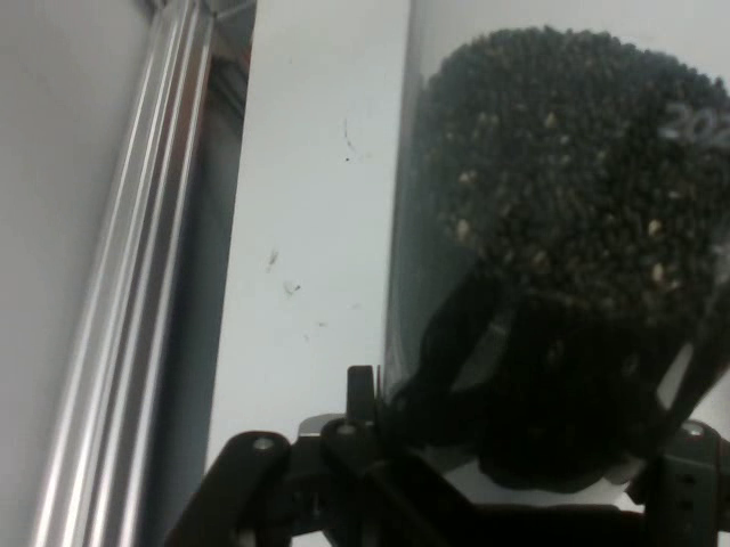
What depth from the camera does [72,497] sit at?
493 millimetres

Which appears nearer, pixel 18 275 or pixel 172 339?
pixel 18 275

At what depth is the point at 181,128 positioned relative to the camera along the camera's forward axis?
789mm

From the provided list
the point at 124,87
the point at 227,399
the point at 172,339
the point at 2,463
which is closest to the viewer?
the point at 227,399

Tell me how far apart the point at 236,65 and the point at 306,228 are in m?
0.510

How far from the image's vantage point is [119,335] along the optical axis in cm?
59.6

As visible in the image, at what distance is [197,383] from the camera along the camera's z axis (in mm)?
656

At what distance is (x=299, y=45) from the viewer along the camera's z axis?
25.75 inches

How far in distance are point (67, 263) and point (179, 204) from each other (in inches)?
5.40

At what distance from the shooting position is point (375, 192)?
19.62 inches

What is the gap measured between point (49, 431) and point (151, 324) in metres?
0.127

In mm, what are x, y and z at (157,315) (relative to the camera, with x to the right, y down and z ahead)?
(-194, 40, 648)

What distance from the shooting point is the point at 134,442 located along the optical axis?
1.794 feet

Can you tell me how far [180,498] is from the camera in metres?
0.579

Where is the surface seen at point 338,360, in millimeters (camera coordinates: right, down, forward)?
(-17, 55, 432)

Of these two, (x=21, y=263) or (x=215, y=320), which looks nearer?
(x=21, y=263)

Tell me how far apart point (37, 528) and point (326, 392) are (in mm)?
238

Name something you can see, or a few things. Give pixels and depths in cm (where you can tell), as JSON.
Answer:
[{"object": "rail", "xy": [115, 296], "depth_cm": 61.7}, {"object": "jar", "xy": [570, 252]}]
